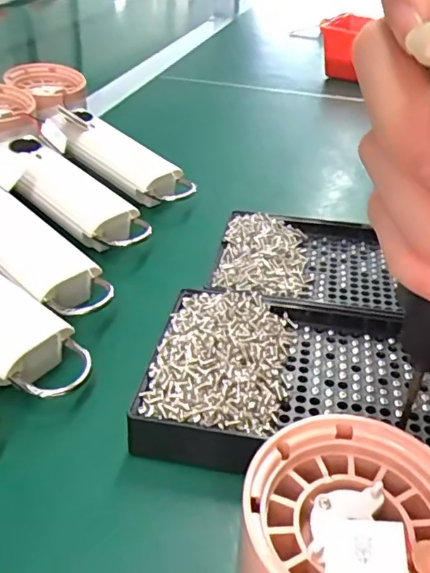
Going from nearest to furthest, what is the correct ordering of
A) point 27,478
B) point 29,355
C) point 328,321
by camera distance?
point 27,478
point 29,355
point 328,321

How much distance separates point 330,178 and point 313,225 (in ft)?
1.286

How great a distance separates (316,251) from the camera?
334mm

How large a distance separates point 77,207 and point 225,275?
0.117m

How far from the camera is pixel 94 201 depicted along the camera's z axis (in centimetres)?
35.7

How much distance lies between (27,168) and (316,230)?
189 mm

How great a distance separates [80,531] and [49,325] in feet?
0.303

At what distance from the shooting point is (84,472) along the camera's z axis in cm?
22.7

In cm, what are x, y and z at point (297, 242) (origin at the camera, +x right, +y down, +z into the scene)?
(5.1, -2.7, 34.0)

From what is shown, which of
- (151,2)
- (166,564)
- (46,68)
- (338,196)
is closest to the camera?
(166,564)

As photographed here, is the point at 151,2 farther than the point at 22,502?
Yes

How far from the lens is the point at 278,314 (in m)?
0.280

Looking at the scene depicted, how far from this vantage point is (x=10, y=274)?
0.954 ft

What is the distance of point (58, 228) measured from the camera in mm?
342

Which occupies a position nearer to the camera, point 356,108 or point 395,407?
point 395,407

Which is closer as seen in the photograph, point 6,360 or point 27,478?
point 27,478

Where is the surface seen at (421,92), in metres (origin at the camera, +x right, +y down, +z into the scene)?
(0.053, -0.050, 0.139)

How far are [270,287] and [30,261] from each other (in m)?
0.129

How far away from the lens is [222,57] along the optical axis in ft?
2.775

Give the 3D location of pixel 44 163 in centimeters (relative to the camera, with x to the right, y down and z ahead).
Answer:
(-11.4, -8.2, 37.3)

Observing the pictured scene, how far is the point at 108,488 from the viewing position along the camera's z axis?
223 millimetres

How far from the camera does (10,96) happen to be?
41.3 cm

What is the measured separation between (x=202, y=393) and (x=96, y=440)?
5.1cm
